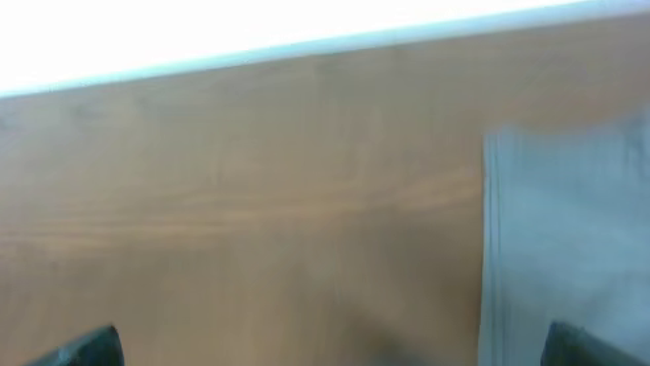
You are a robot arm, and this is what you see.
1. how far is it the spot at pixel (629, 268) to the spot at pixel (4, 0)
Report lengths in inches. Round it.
Looks like 29 inches.
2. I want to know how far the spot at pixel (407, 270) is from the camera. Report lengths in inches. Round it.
It's roughly 12 inches from the lens.
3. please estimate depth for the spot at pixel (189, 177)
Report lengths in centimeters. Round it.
43 centimeters.
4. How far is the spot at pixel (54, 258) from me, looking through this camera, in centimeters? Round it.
37 centimeters, roughly.
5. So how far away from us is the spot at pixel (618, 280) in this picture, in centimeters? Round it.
Roughly 27 centimeters from the viewpoint.
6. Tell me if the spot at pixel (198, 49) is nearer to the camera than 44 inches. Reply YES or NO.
YES
